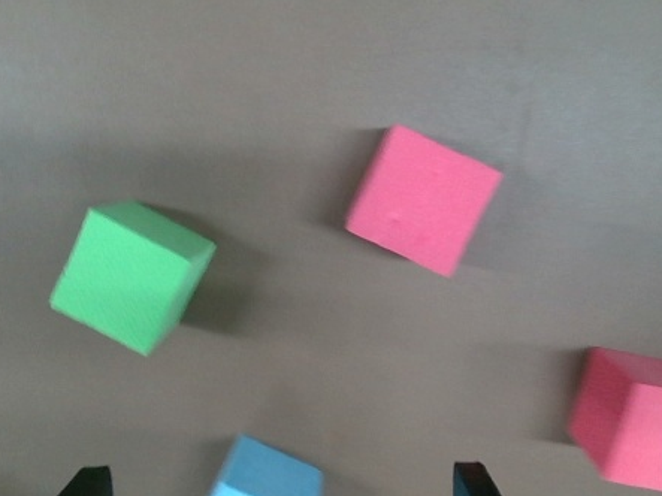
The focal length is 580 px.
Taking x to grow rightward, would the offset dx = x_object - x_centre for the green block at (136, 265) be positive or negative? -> Negative.
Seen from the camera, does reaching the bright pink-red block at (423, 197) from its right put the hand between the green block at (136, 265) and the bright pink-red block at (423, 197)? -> No.
